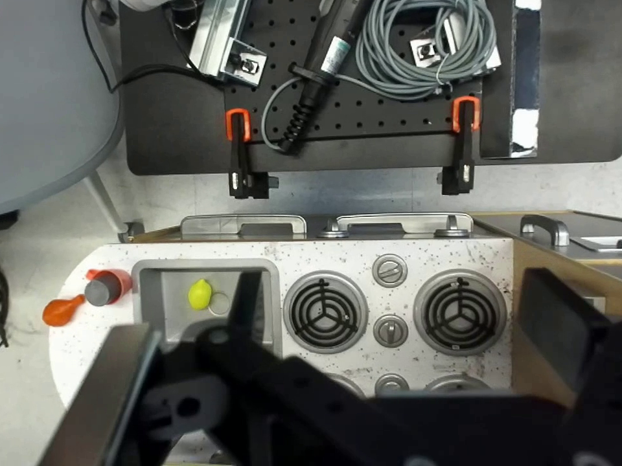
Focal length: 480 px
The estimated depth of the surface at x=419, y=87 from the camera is 55.8 cm.
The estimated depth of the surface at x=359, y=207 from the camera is 127.3 cm.
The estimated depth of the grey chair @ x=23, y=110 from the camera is 90.8 cm.
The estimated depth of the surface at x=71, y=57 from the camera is 88.0 cm.
